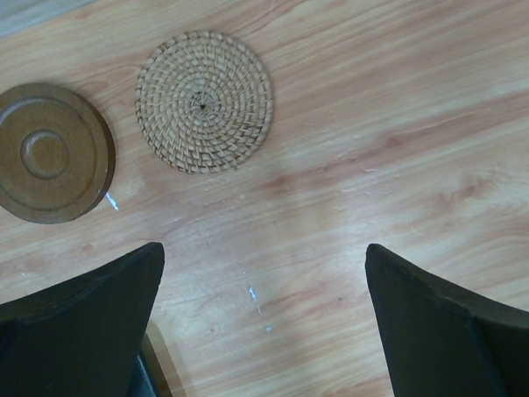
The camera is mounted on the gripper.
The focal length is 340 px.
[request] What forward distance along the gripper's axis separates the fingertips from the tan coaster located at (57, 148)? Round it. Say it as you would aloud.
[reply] thirteen centimetres
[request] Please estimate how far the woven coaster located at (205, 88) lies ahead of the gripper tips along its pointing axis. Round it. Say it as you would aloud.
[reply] fifteen centimetres
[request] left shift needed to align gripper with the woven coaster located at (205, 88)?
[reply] yes
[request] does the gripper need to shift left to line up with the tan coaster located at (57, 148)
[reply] yes
